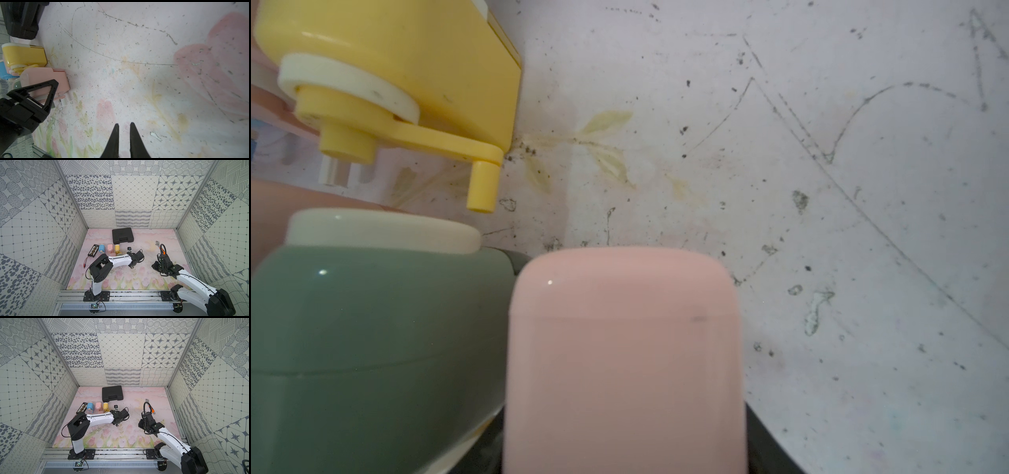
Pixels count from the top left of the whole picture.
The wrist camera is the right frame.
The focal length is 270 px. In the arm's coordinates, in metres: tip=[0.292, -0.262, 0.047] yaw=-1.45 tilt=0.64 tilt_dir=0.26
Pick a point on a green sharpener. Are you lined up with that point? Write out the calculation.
Green sharpener: at (365, 328)
Where the gripper would land, going straight down: (632, 351)
Error right in the picture ≈ -0.058 m
Error up in the picture ≈ 0.023 m
Picture right, in the arm's axes = (cos(yaw), sin(yaw)) = (cos(-1.45), sin(-1.45)) = (0.121, -0.993)
Picture up, in the arm's axes = (-sin(yaw), cos(yaw)) = (0.993, 0.121)
Move = error right * picture right + error up * picture up = -0.058 * (0.121, -0.993) + 0.023 * (0.993, 0.121) = (0.016, 0.060) m
Target = tip + move = (0.292, -0.262) + (0.016, 0.060) = (0.308, -0.202) m
Distance to move = sqrt(0.016^2 + 0.060^2) = 0.062 m
Lined up (within 0.02 m)? 0.062 >= 0.02, so no
